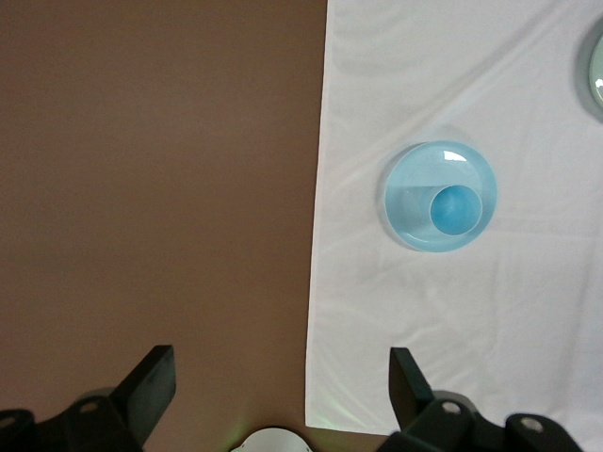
Prompt: closer one? point (532,387) / point (253,59)
Response: Point (253,59).

Prompt: How far does point (246,73) lie from the point of view of this shot? [cm] Roughly is fine. Write numbers in words.
Response: Fifty-eight centimetres.

Prompt: how far away is point (383,140) from point (246,73)
[cm] Roughly is fine. Write numbers in words.
Response: Twenty-five centimetres.

Prompt: Give me the depth of point (81,294). [cm] Roughly is fine. Write numbers in words.
Response: Sixty-six centimetres.

